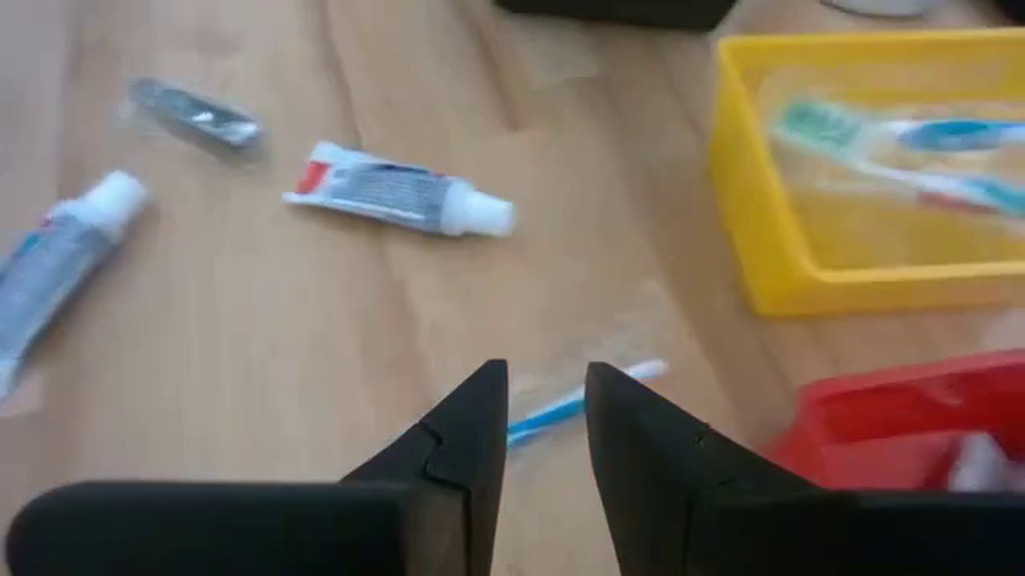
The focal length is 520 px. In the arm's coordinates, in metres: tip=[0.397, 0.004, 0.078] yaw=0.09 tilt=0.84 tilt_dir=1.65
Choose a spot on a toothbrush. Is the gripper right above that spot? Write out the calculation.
Toothbrush: pixel (561, 407)
Going straight down, the gripper lands at: (534, 455)
Gap right in the image ≈ 0.009 m
Gap up in the image ≈ 0.016 m
Image right, in the arm's axes = (cos(yaw), sin(yaw)) = (cos(0.09), sin(0.09)) = (0.996, 0.090)
Image up, in the arm's axes = (-sin(yaw), cos(yaw)) = (-0.090, 0.996)
Move = gap right × image right + gap up × image up = 0.009 × (0.996, 0.090) + 0.016 × (-0.090, 0.996) = (0.008, 0.017) m
New position = tip + move = (0.397, 0.004) + (0.008, 0.017) = (0.405, 0.021) m
Length of the move = √(0.008² + 0.017²) = 0.019 m
Lined up (within 0.02 m)? 0.019 < 0.02, so yes
